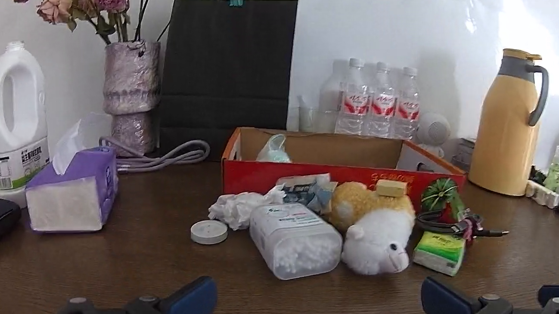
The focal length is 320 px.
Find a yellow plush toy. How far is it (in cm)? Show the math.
Pixel: (351, 201)
Edge pixels: (330, 209), (407, 196)
Size in the image = sqrt((407 - 330)**2 + (209 - 196)**2) = 78 px
Physical size ~ 8.5 cm
Distance = focal length * physical size / size in the image = 320 * 8.5 / 78 = 34.9 cm
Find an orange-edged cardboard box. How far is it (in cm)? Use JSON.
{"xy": [246, 172], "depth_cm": 36.4}
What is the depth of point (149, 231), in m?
0.32
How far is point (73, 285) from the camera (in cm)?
21.5
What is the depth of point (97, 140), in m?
0.61
